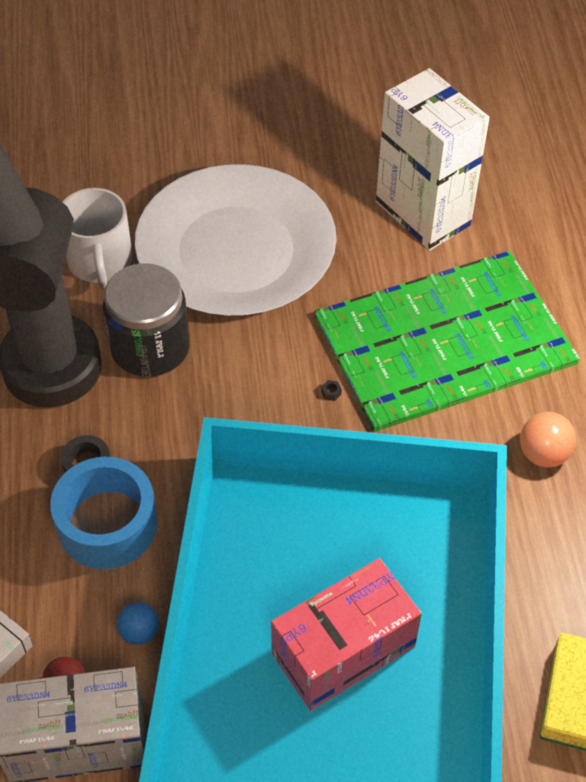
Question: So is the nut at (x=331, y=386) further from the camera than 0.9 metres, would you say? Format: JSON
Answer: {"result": true}

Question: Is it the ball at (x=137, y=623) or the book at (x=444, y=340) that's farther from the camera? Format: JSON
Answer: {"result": "book"}

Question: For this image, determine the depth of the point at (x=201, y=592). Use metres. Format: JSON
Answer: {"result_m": 1.26}

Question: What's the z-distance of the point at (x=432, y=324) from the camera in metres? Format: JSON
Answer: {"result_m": 1.44}

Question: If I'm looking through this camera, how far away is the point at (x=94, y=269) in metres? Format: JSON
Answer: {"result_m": 1.47}

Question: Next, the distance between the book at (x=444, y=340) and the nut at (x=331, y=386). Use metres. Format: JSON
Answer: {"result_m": 0.14}

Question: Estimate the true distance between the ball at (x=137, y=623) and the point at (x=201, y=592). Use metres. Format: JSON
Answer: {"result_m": 0.08}

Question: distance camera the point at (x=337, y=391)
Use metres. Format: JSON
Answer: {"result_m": 1.39}

